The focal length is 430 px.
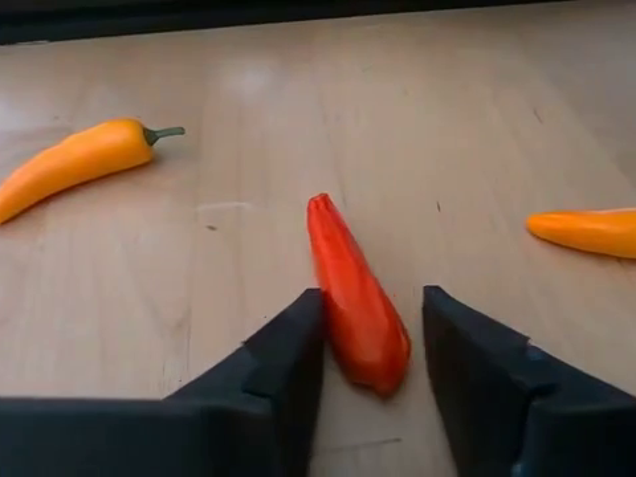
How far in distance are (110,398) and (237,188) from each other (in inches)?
2.60

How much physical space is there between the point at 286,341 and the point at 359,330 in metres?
0.020

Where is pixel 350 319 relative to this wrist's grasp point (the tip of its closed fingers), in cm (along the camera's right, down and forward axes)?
(-0.7, -0.3, -1.7)

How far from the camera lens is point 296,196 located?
12.7 centimetres

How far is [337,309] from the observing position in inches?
3.72

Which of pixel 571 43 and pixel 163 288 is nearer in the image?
pixel 163 288

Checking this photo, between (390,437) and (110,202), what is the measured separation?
0.108 meters

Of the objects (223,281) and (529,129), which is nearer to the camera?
(223,281)

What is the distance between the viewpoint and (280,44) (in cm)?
19.2

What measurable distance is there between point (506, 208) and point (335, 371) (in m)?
0.070

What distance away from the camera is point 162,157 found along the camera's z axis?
14.9cm

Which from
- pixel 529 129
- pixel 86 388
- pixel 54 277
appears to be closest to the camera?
pixel 86 388

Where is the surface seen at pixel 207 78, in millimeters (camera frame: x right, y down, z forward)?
(-45, -65, 177)

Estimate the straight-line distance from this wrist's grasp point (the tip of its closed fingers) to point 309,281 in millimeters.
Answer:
19

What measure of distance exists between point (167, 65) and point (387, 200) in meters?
0.121

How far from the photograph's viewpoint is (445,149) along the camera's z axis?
14.0 cm

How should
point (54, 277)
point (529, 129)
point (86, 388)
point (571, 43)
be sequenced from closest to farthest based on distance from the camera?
point (86, 388) < point (54, 277) < point (529, 129) < point (571, 43)

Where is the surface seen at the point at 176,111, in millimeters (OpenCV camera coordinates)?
(-53, -48, 165)

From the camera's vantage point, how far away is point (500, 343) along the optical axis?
7.4 centimetres

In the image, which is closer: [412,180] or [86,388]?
[86,388]

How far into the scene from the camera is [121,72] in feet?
0.600

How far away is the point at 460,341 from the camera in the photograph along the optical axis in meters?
0.079

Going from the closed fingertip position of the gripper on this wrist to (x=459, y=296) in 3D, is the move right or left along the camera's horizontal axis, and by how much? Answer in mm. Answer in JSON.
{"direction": "right", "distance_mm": 21}

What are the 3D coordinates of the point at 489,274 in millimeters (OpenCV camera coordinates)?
(44, 9, 109)

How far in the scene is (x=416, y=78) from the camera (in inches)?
6.72

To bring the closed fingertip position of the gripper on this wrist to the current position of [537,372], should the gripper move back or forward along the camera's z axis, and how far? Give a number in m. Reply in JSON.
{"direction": "back", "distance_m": 0.046}

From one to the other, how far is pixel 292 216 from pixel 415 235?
35mm
